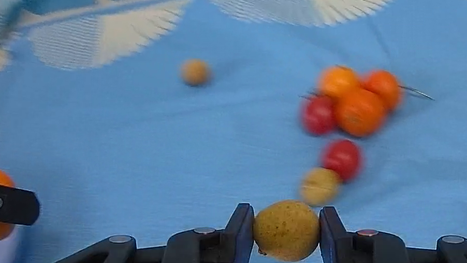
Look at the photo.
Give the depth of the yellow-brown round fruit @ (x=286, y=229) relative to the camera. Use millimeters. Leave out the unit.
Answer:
128
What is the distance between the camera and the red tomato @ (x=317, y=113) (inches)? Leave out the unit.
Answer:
12.2
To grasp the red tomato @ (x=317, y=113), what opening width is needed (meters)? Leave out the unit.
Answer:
0.027
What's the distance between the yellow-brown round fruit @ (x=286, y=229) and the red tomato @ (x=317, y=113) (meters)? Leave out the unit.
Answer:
0.189
